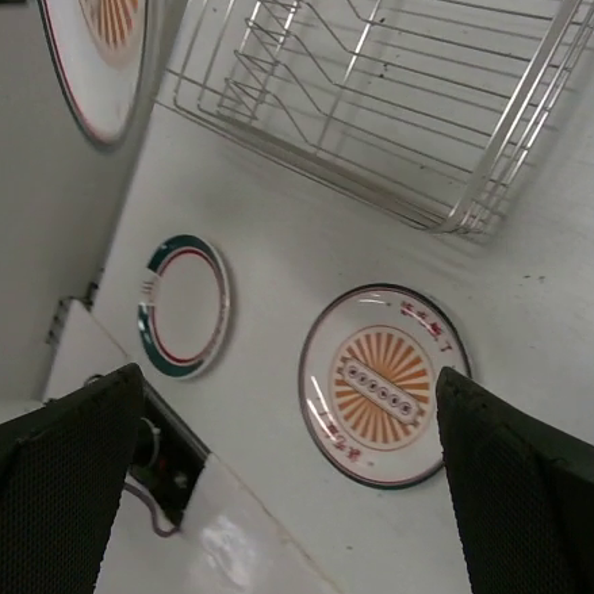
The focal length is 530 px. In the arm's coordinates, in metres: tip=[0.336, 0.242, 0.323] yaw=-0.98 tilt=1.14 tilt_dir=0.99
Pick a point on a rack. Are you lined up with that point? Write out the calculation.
Rack: at (406, 95)
Spot straight below the gripper: (570, 378)
Gap right in the picture ≈ -0.127 m
Gap up in the picture ≈ 0.257 m
Picture right, in the arm's axes = (cos(yaw), sin(yaw)) = (cos(-0.98), sin(-0.98)) = (0.557, -0.830)
Picture up, in the arm's axes = (-sin(yaw), cos(yaw)) = (0.830, 0.557)
Move = gap right × picture right + gap up × picture up = -0.127 × (0.557, -0.830) + 0.257 × (0.830, 0.557) = (0.143, 0.249) m
Target = tip + move = (0.336, 0.242) + (0.143, 0.249) = (0.479, 0.491) m
Length of the move = √(0.143² + 0.249²) = 0.287 m
Lined up (within 0.02 m)? 0.287 ≥ 0.02, so no
